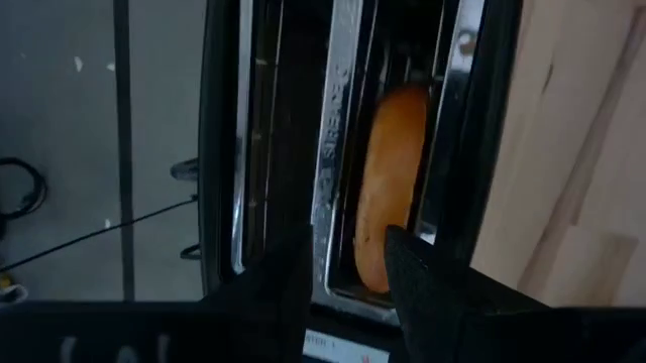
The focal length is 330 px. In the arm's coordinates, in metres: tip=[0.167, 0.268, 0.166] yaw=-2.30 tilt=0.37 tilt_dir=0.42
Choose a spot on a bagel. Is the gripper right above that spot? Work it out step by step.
Bagel: pixel (389, 187)
Where the gripper would land: (356, 240)
Gap right in the picture ≈ 0.010 m
Gap up in the picture ≈ 0.019 m
Picture right, in the arm's axes = (cos(yaw), sin(yaw)) = (cos(-2.30), sin(-2.30)) = (-0.666, -0.746)
Picture up, in the arm's axes = (-sin(yaw), cos(yaw)) = (0.746, -0.666)
Move = gap right × picture right + gap up × picture up = 0.010 × (-0.666, -0.746) + 0.019 × (0.746, -0.666) = (0.008, -0.020) m
Target = tip + move = (0.167, 0.268) + (0.008, -0.020) = (0.175, 0.248) m
Length of the move = √(0.008² + (-0.020)²) = 0.022 m
Lined up (within 0.02 m)? 0.022 ≥ 0.02, so no
